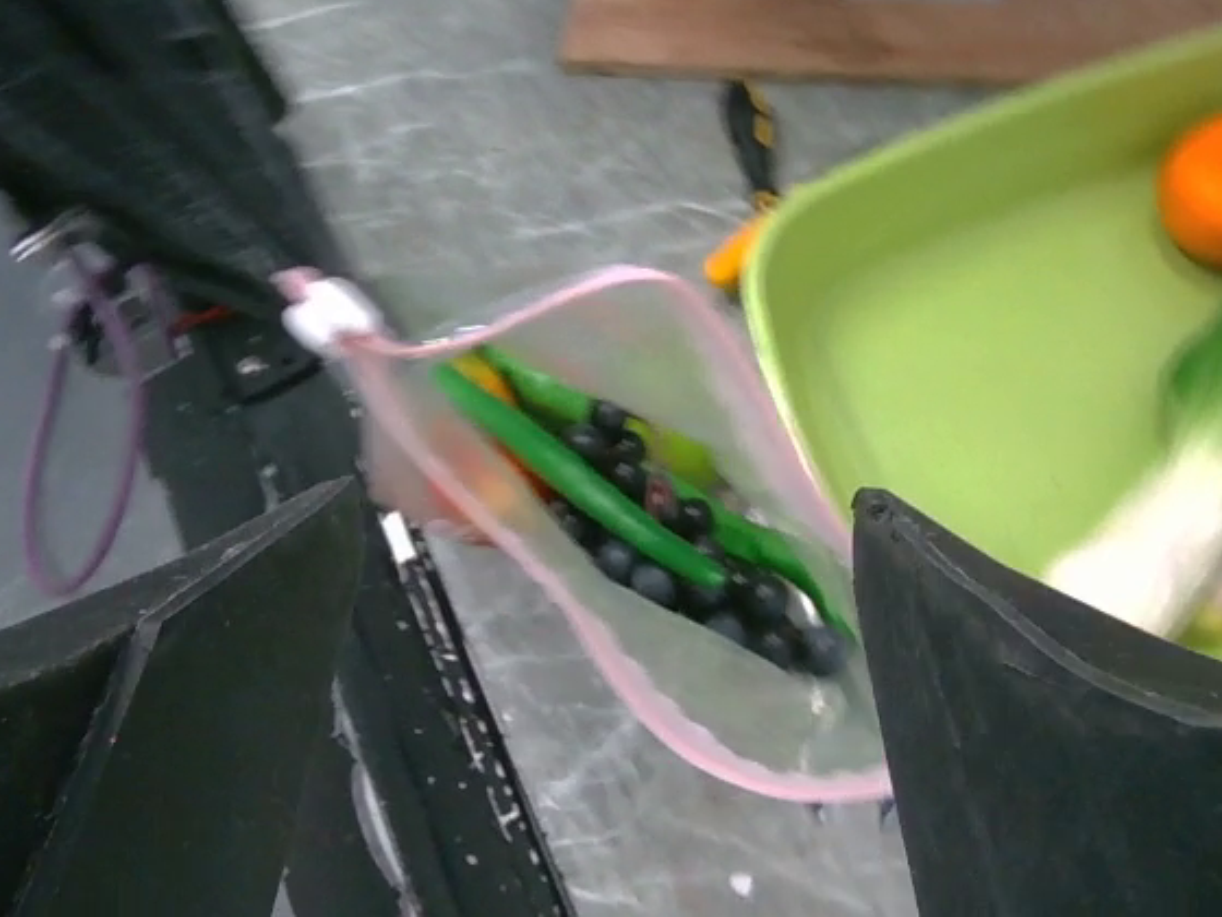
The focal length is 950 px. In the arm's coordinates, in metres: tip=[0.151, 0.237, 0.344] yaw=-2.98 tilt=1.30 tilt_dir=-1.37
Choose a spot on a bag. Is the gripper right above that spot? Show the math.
Bag: at (623, 337)
Spot straight below the gripper: (739, 717)
Gap right in the image ≈ -0.005 m
Gap up in the image ≈ 0.054 m
Image right, in the arm's axes = (cos(yaw), sin(yaw)) = (cos(-2.98), sin(-2.98)) = (-0.987, -0.161)
Image up, in the arm's axes = (-sin(yaw), cos(yaw)) = (0.161, -0.987)
Move = gap right × image right + gap up × image up = -0.005 × (-0.987, -0.161) + 0.054 × (0.161, -0.987) = (0.014, -0.052) m
New position = tip + move = (0.151, 0.237) + (0.014, -0.052) = (0.165, 0.185) m
Length of the move = √(0.014² + (-0.052)²) = 0.054 m
Lined up (within 0.02 m)? 0.054 ≥ 0.02, so no
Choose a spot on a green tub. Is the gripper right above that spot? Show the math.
Green tub: at (976, 295)
Spot straight below the gripper: (739, 717)
Gap right in the image ≈ 0.137 m
Gap up in the image ≈ 0.215 m
Image right, in the arm's axes = (cos(yaw), sin(yaw)) = (cos(-2.98), sin(-2.98)) = (-0.987, -0.161)
Image up, in the arm's axes = (-sin(yaw), cos(yaw)) = (0.161, -0.987)
Move = gap right × image right + gap up × image up = 0.137 × (-0.987, -0.161) + 0.215 × (0.161, -0.987) = (-0.101, -0.234) m
New position = tip + move = (0.151, 0.237) + (-0.101, -0.234) = (0.050, 0.003) m
Length of the move = √((-0.101)² + (-0.234)²) = 0.255 m
Lined up (within 0.02 m)? 0.255 ≥ 0.02, so no
